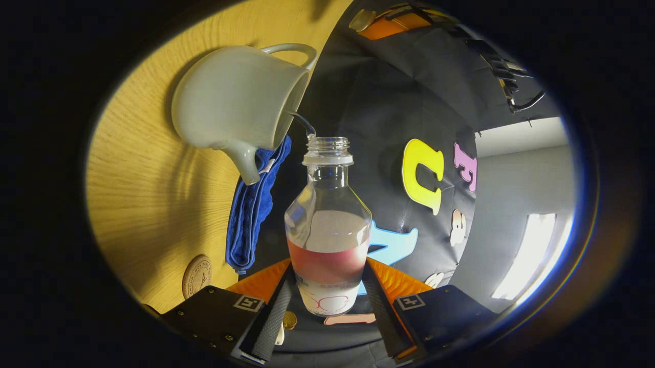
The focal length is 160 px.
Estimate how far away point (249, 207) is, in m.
0.256
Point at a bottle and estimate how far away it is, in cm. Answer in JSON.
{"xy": [326, 215], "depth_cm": 8.9}
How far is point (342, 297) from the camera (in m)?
0.104
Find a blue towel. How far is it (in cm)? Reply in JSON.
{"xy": [253, 200], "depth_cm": 25.8}
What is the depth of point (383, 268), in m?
0.107
